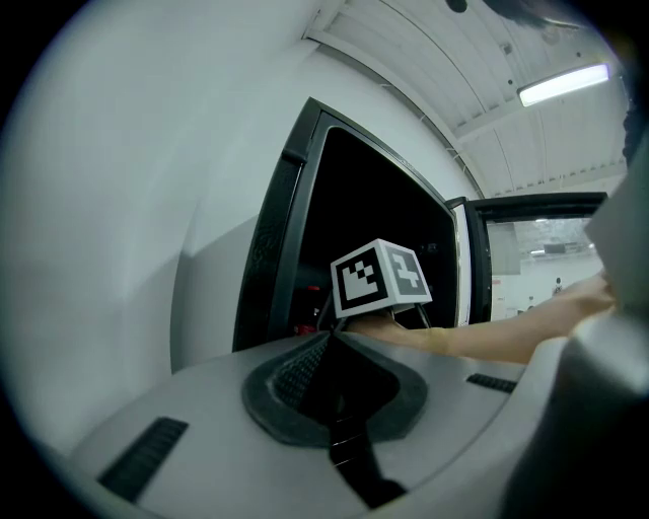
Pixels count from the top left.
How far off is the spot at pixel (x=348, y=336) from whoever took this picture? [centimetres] About 10.0 centimetres
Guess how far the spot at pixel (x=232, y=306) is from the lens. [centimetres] About 37.4 centimetres
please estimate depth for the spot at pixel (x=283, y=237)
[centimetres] About 10.5 centimetres
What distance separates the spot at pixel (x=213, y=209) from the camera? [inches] About 14.7 inches
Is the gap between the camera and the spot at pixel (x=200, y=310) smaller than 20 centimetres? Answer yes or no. No
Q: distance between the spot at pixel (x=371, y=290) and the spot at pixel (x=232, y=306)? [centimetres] About 39.8 centimetres
